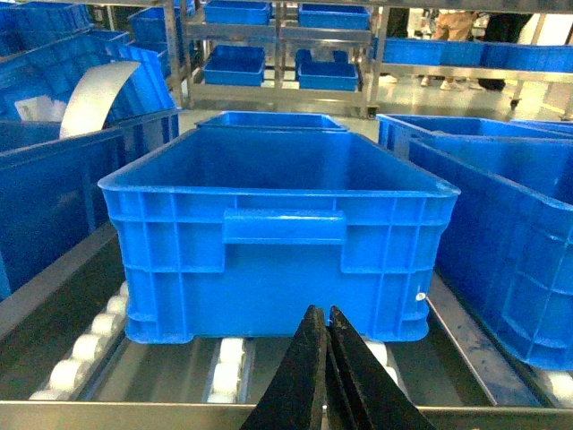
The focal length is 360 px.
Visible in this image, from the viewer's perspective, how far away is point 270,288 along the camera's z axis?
0.340 m

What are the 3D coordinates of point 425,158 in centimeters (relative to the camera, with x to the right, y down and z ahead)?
(21.1, -10.6, 58.5)

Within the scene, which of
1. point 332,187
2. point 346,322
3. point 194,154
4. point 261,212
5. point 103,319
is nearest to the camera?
point 346,322

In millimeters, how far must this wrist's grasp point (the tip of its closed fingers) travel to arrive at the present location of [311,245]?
221

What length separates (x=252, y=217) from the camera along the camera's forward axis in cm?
29.3

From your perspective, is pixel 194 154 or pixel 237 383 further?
pixel 194 154

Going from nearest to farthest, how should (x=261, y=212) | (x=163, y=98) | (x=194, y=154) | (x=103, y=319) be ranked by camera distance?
(x=261, y=212), (x=103, y=319), (x=194, y=154), (x=163, y=98)

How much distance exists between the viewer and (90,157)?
0.563m

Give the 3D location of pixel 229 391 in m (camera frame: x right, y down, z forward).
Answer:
(-0.058, 0.148, 0.319)

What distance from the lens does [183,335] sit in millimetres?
353

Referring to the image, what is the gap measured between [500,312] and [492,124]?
85.8 cm

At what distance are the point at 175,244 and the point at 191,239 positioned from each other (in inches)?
0.54

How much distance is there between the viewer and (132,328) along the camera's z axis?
0.351m

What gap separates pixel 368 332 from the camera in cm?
36.7

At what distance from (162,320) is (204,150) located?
419 mm

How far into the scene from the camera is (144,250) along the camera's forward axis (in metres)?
0.318

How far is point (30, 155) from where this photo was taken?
0.422 m

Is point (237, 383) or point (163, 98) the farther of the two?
point (163, 98)

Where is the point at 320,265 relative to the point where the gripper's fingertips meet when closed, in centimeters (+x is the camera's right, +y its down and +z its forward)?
(1.4, 1.6, 23.1)

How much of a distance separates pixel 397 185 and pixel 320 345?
0.391 meters

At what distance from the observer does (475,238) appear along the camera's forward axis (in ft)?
1.414

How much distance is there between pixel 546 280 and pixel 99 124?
2.181ft

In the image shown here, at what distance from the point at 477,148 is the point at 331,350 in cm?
70.7

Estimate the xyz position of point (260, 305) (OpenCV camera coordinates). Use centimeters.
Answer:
(-3.4, 7.9, 34.8)

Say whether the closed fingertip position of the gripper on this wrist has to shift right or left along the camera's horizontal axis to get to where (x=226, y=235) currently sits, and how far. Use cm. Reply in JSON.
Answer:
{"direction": "left", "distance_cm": 6.5}

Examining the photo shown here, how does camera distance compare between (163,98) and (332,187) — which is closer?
(332,187)

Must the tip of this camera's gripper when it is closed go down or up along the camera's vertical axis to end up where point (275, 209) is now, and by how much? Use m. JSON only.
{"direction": "up", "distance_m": 0.035}
